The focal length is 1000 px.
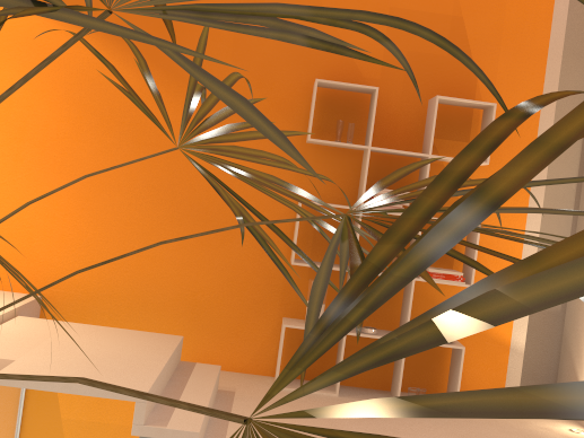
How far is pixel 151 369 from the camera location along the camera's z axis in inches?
198

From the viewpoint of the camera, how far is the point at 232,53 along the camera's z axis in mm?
6767

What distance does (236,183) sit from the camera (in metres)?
6.79

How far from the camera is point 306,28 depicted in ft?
4.76

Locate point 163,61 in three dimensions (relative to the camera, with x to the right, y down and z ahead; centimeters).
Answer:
(-87, -106, 676)

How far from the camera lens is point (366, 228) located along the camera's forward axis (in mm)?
1460

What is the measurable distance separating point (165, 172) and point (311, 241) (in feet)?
3.57

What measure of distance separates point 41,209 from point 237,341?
1.59 m

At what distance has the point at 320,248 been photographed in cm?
681

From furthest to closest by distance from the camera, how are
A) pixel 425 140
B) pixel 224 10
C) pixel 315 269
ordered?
pixel 425 140
pixel 315 269
pixel 224 10

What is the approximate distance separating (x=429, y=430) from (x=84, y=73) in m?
3.25

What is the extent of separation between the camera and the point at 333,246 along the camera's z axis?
171cm

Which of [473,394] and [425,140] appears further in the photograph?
[425,140]

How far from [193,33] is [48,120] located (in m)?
1.14

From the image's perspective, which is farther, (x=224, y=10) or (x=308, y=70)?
(x=308, y=70)

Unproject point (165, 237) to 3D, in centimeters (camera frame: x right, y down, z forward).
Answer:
(-85, 12, 680)

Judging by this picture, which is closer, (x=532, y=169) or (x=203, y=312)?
(x=532, y=169)

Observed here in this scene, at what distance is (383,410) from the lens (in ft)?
2.34

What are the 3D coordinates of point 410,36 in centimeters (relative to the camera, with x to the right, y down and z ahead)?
(81, -125, 678)

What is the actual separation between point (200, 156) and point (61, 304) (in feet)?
15.6

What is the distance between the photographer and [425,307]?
22.4 feet

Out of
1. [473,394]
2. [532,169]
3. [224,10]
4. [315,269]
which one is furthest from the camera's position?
[315,269]

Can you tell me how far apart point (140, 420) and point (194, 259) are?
2368 millimetres
